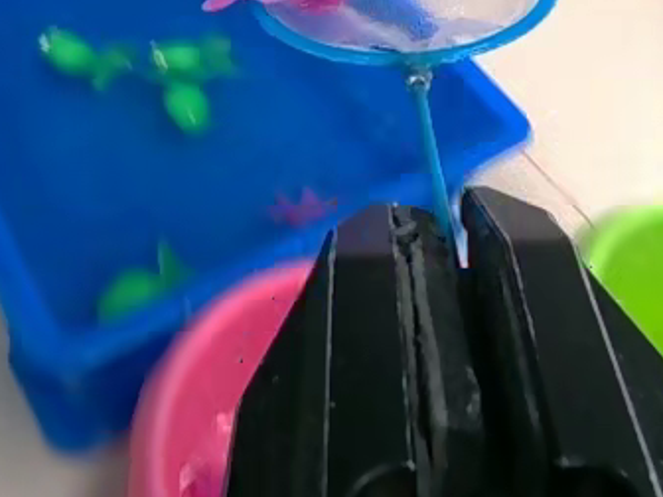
In this photo, of the point at x=316, y=24 and the point at x=101, y=89, the one closer to the camera is the point at x=316, y=24.
Straight-line distance, the point at x=121, y=125 to the point at x=389, y=294: twelve inches.
The point at x=391, y=316 and the point at x=101, y=89 are thirteen inches apart.
Measured from the camera, the point at x=391, y=316 is three inches away.
The distance between the lens and the point at x=389, y=294 is three inches.
Relative to the camera, the point at x=77, y=421 sits at a depth of eleven inches.
In camera coordinates, the point at x=121, y=125 has a depth of fourteen inches.
